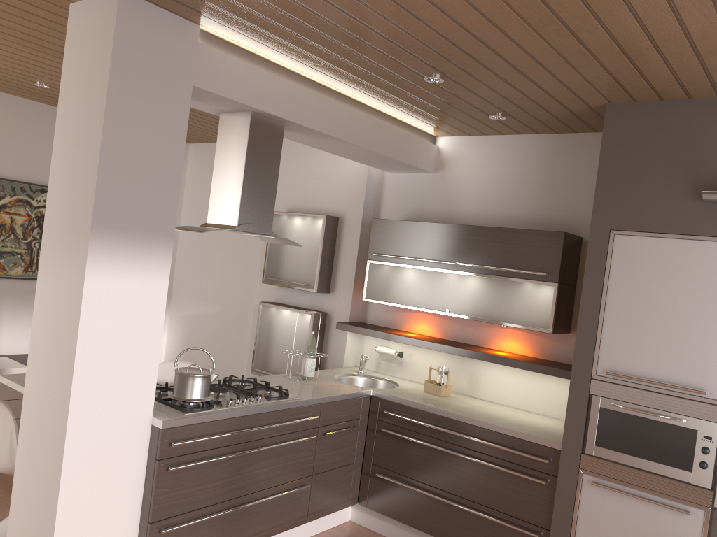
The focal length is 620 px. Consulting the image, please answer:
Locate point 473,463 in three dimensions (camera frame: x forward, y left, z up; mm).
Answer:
(3577, -664, -1127)

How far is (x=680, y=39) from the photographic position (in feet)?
7.58

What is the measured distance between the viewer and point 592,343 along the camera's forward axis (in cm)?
318

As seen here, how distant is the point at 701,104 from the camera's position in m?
2.94

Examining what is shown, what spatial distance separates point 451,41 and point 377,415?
238 centimetres

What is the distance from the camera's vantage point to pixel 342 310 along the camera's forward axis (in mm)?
4769

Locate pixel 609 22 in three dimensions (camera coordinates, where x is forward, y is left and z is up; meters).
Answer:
(2.24, -0.90, 0.89)

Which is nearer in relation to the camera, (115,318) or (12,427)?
(115,318)

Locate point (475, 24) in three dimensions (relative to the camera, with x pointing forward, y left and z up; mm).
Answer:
(2412, -456, 948)

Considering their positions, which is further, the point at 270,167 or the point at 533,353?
the point at 533,353

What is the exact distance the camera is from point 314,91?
349 cm

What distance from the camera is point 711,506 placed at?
2.83m

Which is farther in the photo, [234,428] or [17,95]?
[17,95]

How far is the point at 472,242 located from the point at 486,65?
1340 millimetres

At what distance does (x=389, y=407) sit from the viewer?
3.96 m

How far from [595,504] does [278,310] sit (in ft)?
8.97

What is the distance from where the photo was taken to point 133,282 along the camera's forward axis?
2.69m

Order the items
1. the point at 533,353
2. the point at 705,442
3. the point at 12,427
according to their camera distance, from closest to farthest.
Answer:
the point at 705,442, the point at 12,427, the point at 533,353

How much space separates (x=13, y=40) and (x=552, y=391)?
12.3ft

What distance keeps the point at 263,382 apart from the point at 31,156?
9.67 ft

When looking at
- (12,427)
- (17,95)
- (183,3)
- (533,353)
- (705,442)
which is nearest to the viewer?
(183,3)

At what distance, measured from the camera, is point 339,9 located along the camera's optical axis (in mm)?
2428

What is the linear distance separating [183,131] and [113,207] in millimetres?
483
